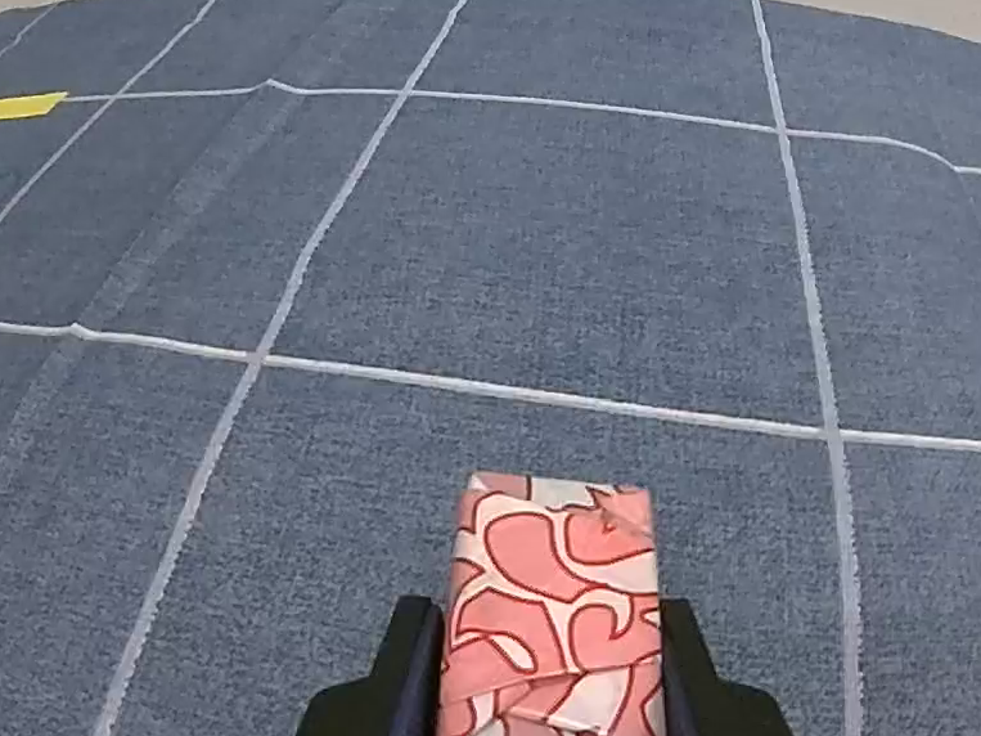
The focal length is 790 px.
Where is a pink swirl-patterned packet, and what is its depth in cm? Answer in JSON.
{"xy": [550, 663], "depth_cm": 10.2}
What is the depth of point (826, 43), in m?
0.288
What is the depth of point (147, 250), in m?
0.198
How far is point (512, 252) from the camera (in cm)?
19.5
